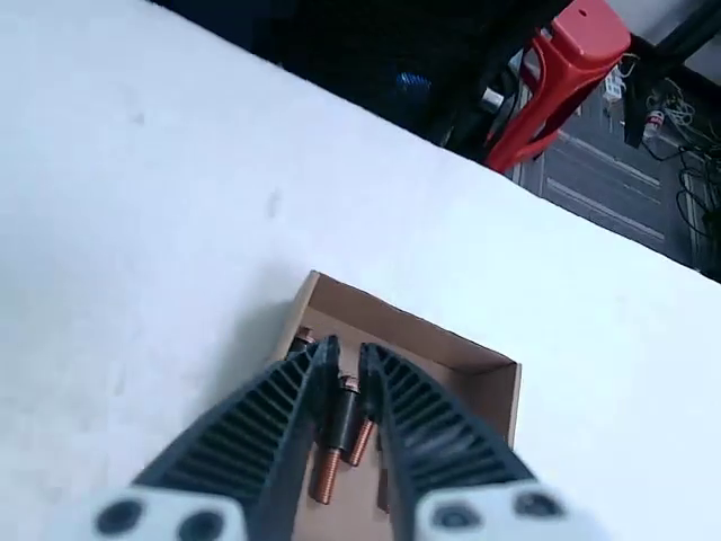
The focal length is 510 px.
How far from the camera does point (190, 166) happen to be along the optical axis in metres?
0.35

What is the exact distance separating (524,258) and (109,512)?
0.40 metres

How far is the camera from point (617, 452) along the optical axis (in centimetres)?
38.8

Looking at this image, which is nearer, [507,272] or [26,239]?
[26,239]

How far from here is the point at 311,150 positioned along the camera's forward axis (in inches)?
15.53

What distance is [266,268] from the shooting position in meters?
0.34

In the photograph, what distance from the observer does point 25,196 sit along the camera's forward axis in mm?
306

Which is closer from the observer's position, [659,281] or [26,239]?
[26,239]

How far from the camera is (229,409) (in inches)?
4.05

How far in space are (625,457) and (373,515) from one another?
0.691 ft

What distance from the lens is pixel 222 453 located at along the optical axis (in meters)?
0.09

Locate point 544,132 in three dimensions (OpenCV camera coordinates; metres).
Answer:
(0.504, -0.402, 1.479)

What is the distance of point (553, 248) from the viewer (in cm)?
44.8

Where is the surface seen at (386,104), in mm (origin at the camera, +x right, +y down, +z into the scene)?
(23, -238, 726)

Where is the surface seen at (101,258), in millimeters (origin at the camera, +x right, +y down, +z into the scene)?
(-163, -7, 308)

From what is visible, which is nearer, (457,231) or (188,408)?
(188,408)

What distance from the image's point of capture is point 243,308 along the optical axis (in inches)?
12.88

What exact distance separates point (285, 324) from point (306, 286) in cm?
3.1

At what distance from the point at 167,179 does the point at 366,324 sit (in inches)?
6.51

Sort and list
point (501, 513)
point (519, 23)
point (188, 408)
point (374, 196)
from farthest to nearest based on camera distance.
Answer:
point (519, 23) → point (374, 196) → point (188, 408) → point (501, 513)

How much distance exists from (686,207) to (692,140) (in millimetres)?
372

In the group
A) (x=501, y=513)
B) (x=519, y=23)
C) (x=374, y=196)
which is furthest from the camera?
(x=519, y=23)

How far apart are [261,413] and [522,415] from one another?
0.31m
